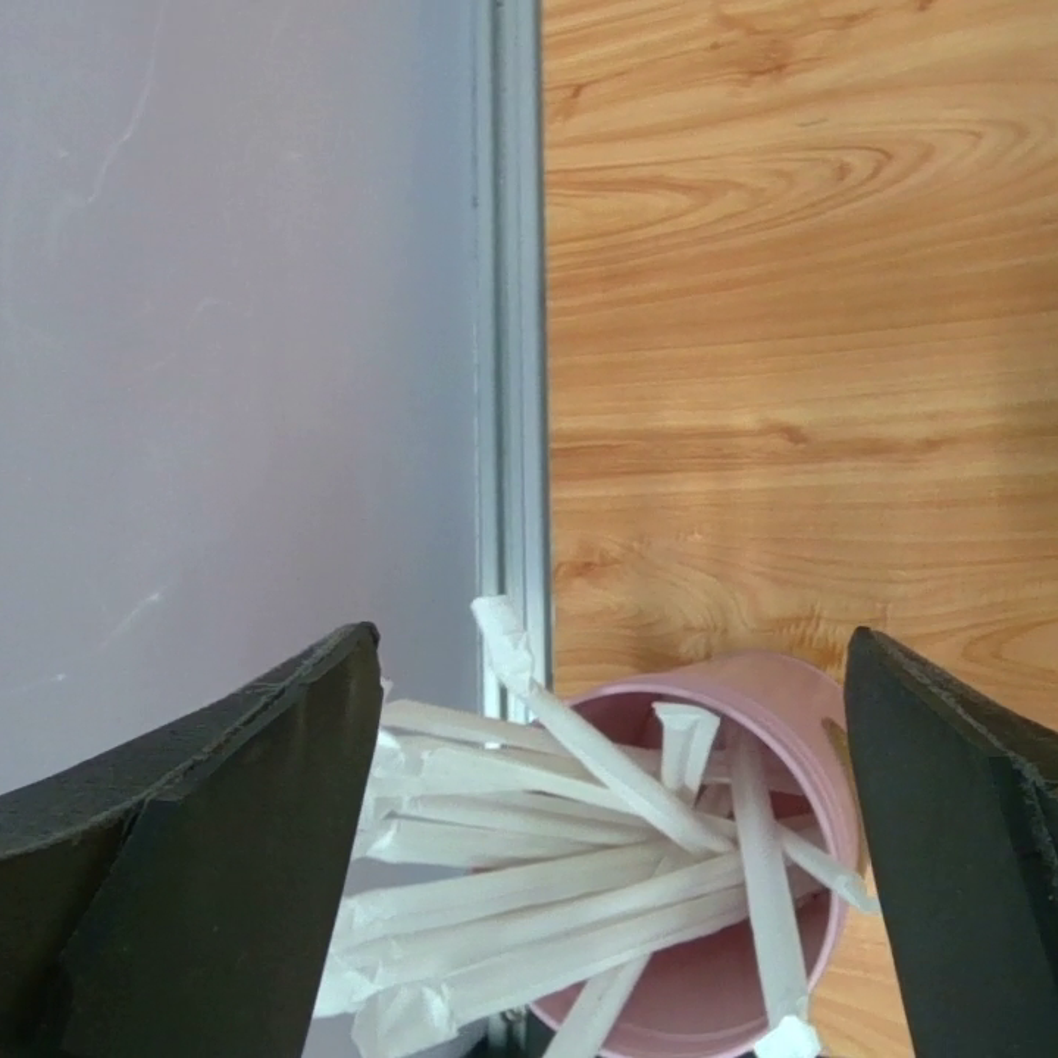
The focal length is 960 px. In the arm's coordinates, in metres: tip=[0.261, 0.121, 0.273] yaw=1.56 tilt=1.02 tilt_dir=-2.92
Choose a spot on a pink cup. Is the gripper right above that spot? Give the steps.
Pink cup: at (697, 1008)
Where the gripper would land: (843, 646)
Offset right in the image ≈ -0.025 m
Offset up in the image ≈ -0.102 m
Image right, in the arm's axes = (cos(yaw), sin(yaw)) = (cos(1.56), sin(1.56)) = (0.011, 1.000)
Image up, in the arm's axes = (-sin(yaw), cos(yaw)) = (-1.000, 0.011)
Move = offset right * image right + offset up * image up = -0.025 * (0.011, 1.000) + (-0.102) * (-1.000, 0.011) = (0.102, -0.026) m
Target = tip + move = (0.261, 0.121) + (0.102, -0.026) = (0.363, 0.095) m
Distance to move = sqrt(0.102^2 + (-0.026)^2) = 0.105 m
Lined up (within 0.02 m)? 0.105 >= 0.02, so no
